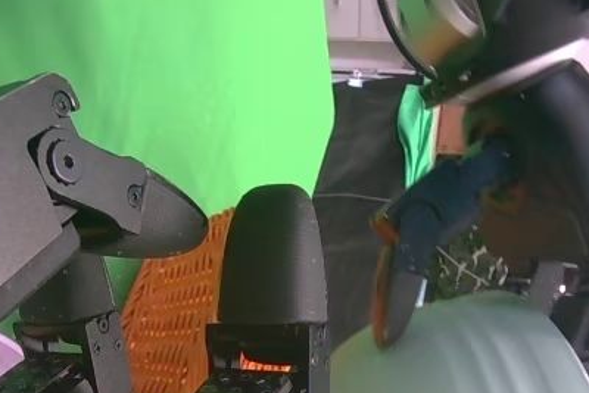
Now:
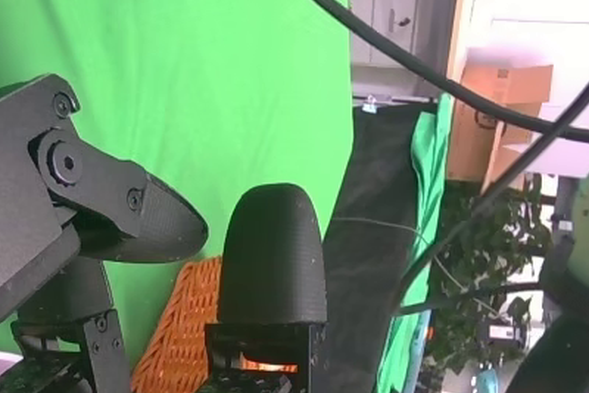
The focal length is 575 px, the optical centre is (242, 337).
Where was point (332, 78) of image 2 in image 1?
[307, 52]
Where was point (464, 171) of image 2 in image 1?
[456, 144]
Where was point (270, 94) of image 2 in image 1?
[240, 69]
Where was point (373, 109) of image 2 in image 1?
[359, 83]
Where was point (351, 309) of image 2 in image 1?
[340, 285]
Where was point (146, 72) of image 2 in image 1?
[103, 48]
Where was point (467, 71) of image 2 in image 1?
hidden
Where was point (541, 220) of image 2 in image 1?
hidden
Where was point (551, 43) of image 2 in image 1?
hidden
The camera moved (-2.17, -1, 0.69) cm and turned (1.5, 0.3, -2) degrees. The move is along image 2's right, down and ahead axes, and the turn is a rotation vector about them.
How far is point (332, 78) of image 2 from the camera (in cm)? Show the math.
Match in image 1: (307, 52)
Lens distortion: small
With the camera's turn undone = (307, 52) rotated by (-1.5, -0.3, 2) degrees = (313, 73)
Disparity in x = 313 − 332 = -19 px
Pixels from centre = 313 − 242 = 71 px
Depth = (focal length × move right − pixels from centre × move ahead) / disparity = (575 × (-2.17) − 71 × 0.69) / (-19) = (-1247.75 − 48.99) / (-19) = -1296.74 / (-19) = 68.2 cm
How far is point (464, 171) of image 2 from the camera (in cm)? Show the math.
Match in image 1: (456, 144)
Lens distortion: small
With the camera's turn undone = (456, 144) rotated by (-1.5, -0.3, 2) degrees = (457, 168)
Disparity in x = 457 − 464 = -7 px, too small to triangulate
Depth ≈ 225.4 cm
